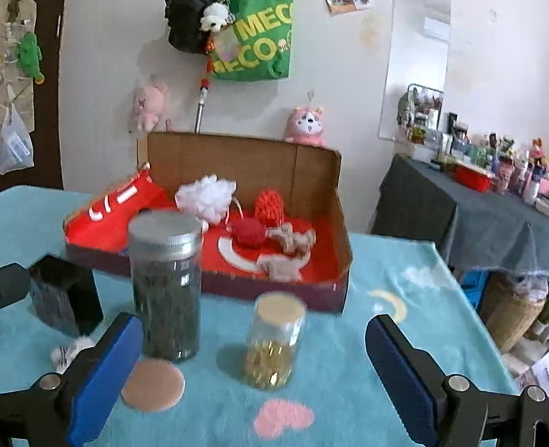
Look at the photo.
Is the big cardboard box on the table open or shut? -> It is open, with its back panel standing up.
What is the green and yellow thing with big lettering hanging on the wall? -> It looks like a fabric or plastic bag with printed letters.
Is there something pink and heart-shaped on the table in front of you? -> Yes, a pink heart shape is on the blue-green surface near the bottom of the view.
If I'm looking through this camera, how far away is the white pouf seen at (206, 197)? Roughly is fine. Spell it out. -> Forty-eight centimetres.
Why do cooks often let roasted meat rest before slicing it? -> Resting helps the meat hold on to its juices when it is cut.
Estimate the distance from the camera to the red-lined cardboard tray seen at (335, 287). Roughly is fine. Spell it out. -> Thirty-one centimetres.
